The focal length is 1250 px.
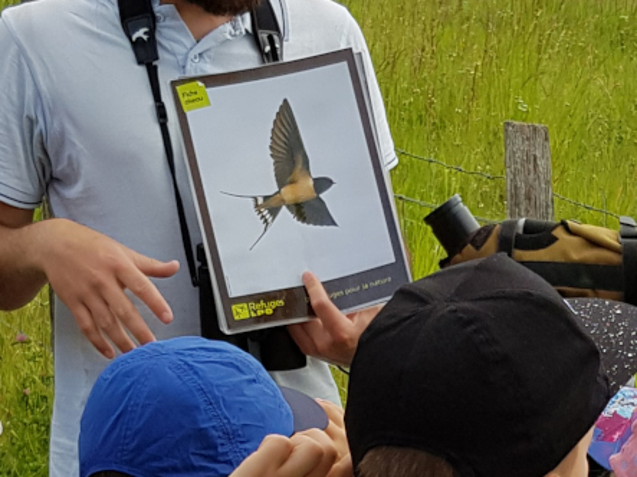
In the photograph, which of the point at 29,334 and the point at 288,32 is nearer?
the point at 288,32

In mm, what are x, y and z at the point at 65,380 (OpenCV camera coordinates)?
(-463, 263, 2399)

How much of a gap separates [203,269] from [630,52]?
6442mm

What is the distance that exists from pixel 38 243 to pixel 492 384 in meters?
1.00

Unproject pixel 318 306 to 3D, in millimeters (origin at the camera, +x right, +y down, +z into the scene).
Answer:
(2, 117, 2161)

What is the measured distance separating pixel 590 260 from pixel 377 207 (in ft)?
1.30

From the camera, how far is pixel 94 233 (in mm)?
2156

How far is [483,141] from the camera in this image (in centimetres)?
621

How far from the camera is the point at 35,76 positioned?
232 cm

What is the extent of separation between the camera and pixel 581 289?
2.20m

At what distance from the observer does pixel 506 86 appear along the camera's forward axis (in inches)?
265

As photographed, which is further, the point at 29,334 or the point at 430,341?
the point at 29,334

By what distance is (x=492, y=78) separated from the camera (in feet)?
22.3

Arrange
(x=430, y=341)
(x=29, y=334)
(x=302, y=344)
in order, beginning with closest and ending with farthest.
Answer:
(x=430, y=341) < (x=302, y=344) < (x=29, y=334)

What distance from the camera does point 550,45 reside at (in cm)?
764

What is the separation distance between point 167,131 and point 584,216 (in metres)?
3.17

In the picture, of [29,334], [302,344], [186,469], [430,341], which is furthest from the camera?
[29,334]

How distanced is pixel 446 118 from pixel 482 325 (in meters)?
5.06

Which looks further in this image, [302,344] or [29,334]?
[29,334]

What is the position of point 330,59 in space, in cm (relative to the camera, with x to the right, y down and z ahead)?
(2, -32, 223)

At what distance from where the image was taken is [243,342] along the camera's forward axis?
7.71 feet

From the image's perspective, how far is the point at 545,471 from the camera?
148cm

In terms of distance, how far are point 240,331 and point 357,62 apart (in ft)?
1.71
